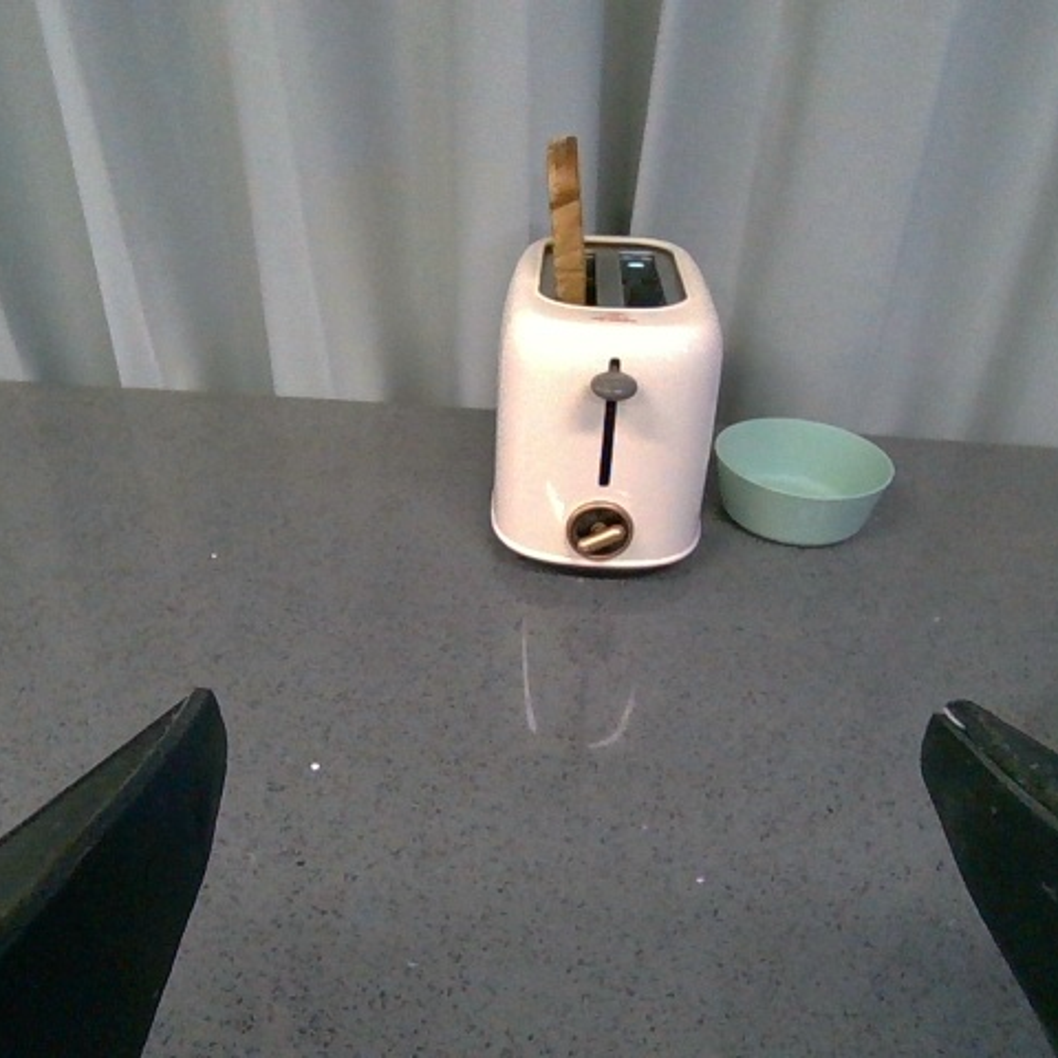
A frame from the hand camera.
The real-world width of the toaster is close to 12.4 centimeters.
